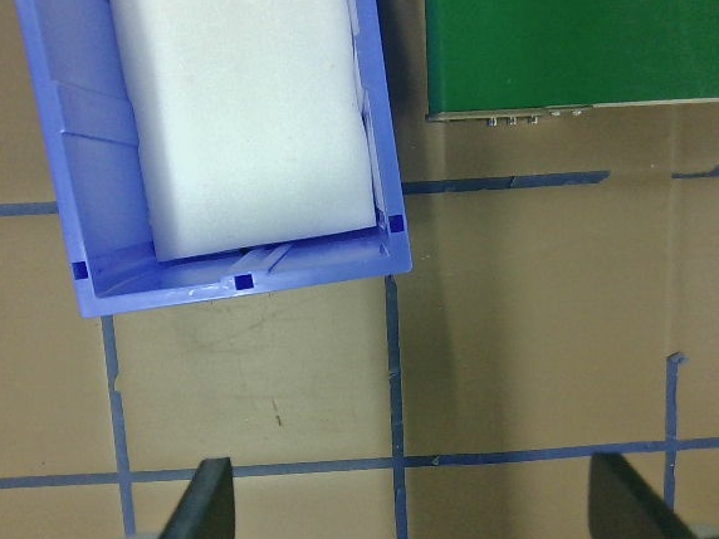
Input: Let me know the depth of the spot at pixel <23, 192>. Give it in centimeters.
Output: 48.1 cm
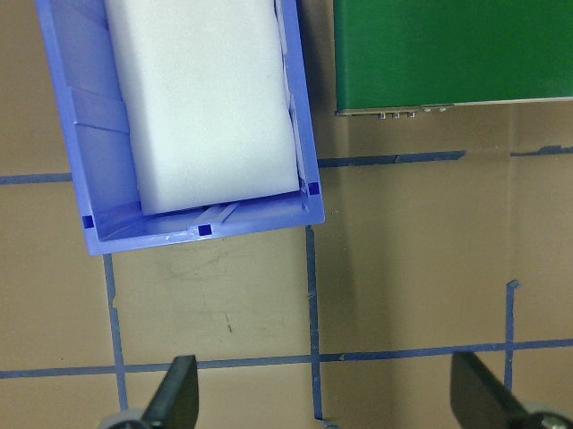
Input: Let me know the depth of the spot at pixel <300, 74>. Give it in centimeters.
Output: 33.9 cm
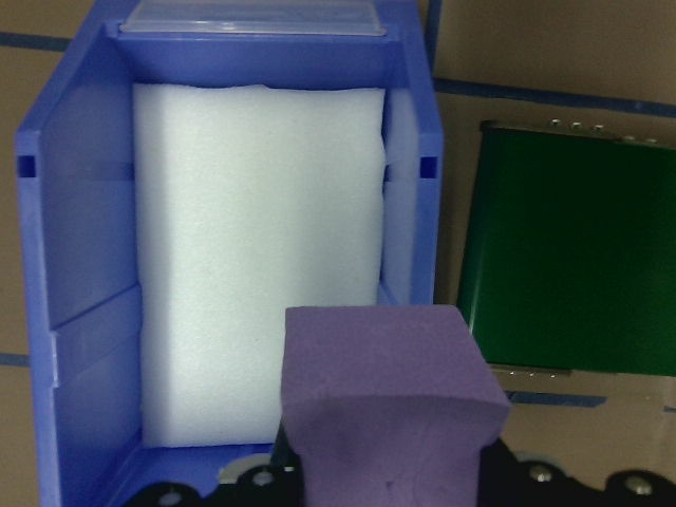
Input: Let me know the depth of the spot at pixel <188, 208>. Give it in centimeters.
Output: 33.5 cm
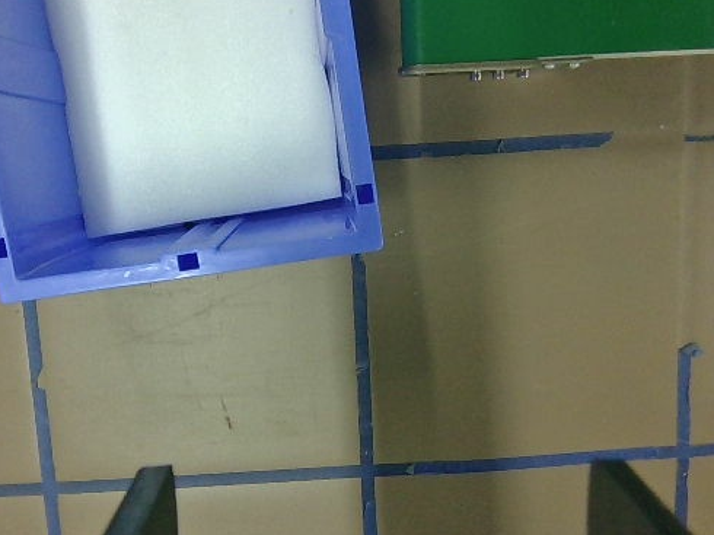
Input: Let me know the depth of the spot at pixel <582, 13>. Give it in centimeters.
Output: 39.5 cm
